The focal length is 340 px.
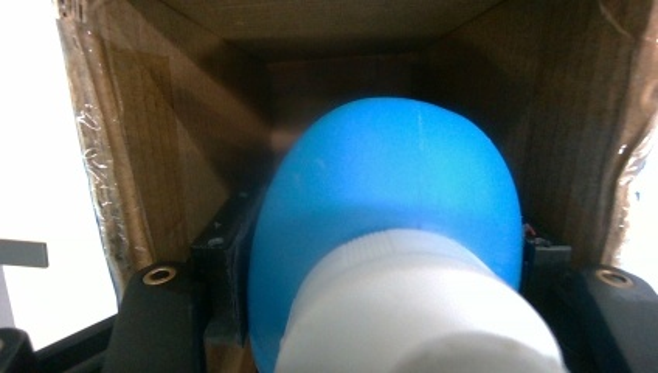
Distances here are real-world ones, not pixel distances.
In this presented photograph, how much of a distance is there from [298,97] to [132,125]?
0.15 m

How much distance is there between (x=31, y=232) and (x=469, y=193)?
1.058ft

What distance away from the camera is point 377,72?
0.682ft

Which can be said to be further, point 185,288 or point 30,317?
point 30,317

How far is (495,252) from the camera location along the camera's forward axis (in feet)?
0.23

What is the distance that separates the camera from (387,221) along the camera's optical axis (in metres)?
0.07

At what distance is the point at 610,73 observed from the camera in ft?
0.21

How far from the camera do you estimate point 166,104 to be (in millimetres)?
68

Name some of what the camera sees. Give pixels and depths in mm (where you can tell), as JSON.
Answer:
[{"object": "blue bottle", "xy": [388, 179], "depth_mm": 70}, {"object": "white cap", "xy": [412, 311]}]

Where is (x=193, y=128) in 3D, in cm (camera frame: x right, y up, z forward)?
(-3.3, 1.4, 8.0)

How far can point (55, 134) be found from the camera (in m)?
0.24

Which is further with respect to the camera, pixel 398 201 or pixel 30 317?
pixel 30 317

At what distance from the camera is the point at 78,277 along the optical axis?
26.8cm

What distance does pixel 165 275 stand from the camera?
0.07 metres

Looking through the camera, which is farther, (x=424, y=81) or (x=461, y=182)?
(x=424, y=81)

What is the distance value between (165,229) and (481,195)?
0.07 metres

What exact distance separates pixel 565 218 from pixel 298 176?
5.6 cm

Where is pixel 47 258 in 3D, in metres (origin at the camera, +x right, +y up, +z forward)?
(-0.223, -0.057, 0.264)
